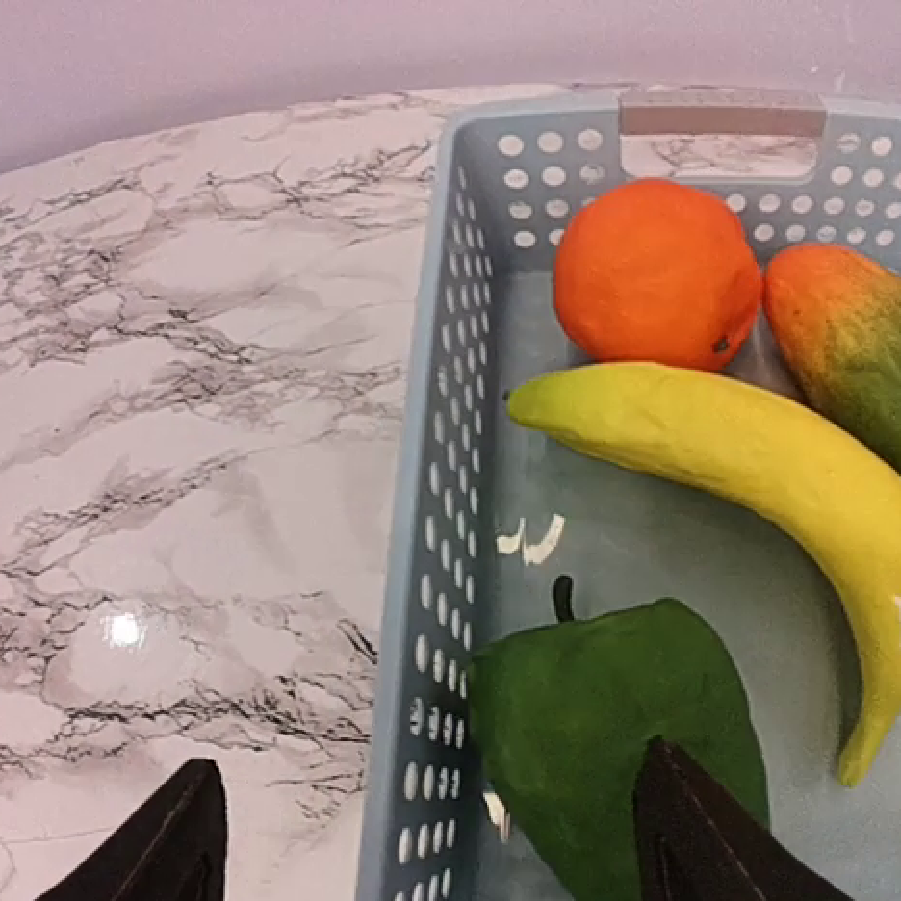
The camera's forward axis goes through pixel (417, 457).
Q: In inches, how far is the banana from the fingertips along x, y and z, given camera axes x right, y down, z forward? Positive values mean it lies in that axis's positive direction from the fingertips.
A: (3.1, -2.3, 2.7)
